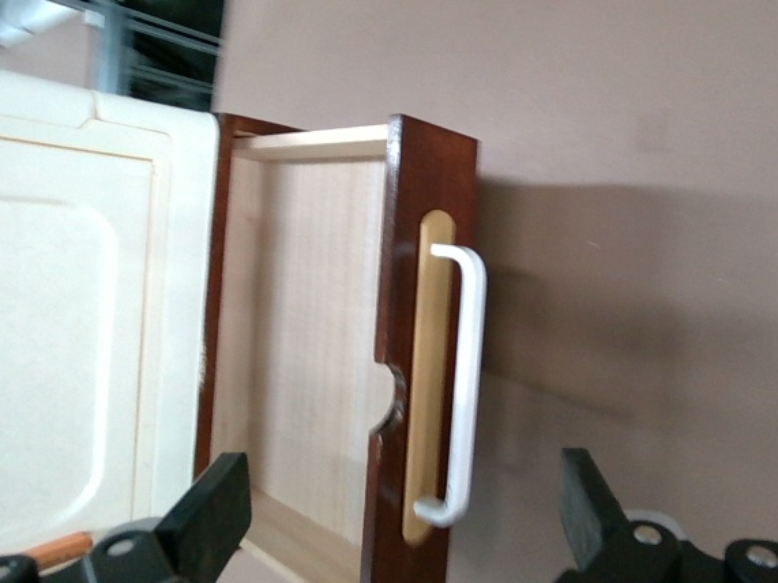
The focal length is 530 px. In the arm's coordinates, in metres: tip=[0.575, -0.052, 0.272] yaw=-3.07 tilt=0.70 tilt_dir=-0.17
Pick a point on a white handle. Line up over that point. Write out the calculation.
White handle: at (440, 514)
Going straight down, the gripper lands at: (663, 332)
Error right in the image ≈ -0.084 m
Error up in the image ≈ -0.098 m
Image right, in the arm's axes = (cos(yaw), sin(yaw)) = (cos(-3.07), sin(-3.07)) = (-0.997, -0.072)
Image up, in the arm's axes = (-sin(yaw), cos(yaw)) = (0.072, -0.997)
Move = error right × image right + error up × image up = -0.084 × (-0.997, -0.072) + (-0.098) × (0.072, -0.997) = (0.077, 0.104) m
New position = tip + move = (0.575, -0.052) + (0.077, 0.104) = (0.652, 0.052) m
Length of the move = √(0.077² + 0.104²) = 0.129 m
Lined up before the move (within 0.02 m)? 0.129 ≥ 0.02, so no
